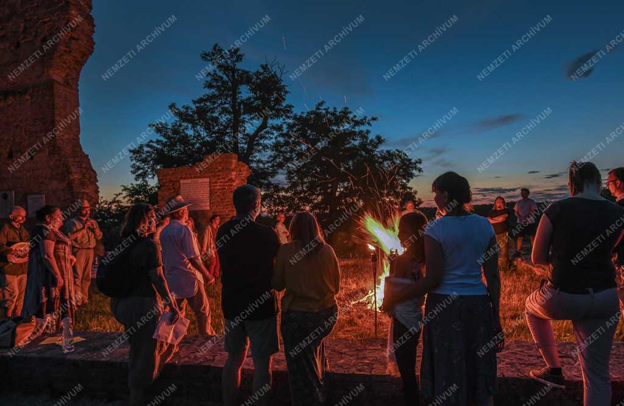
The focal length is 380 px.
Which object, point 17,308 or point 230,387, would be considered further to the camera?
point 17,308

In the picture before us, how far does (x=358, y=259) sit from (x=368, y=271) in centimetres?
322

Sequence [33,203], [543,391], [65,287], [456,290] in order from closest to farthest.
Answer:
[456,290]
[543,391]
[65,287]
[33,203]

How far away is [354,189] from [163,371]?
22.0 meters

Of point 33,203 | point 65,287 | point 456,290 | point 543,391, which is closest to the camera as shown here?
point 456,290

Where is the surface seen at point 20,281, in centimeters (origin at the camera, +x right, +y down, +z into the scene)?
(-454, 121, 585)

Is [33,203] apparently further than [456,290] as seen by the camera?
Yes

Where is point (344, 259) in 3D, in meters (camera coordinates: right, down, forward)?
(1.27, 2.19, 14.65)

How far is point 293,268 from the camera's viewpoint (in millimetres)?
2943

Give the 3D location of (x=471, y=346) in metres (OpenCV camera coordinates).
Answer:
(1.03, 0.92, 2.41)

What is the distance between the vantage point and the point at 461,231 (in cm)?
244

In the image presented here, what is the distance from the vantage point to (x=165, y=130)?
25766 mm

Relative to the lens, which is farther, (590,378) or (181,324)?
(181,324)

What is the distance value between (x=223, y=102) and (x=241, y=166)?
1551cm

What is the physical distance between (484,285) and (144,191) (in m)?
26.5

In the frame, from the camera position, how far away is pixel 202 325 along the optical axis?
4887 millimetres

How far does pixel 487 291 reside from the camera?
255 cm

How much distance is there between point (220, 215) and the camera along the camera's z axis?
12461 millimetres

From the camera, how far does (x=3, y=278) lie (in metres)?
5.72

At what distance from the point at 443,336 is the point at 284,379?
1.53 m

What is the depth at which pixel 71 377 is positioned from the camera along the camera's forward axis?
12.1 feet

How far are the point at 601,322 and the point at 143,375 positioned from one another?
3.46 m

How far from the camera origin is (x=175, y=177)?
12.7 m
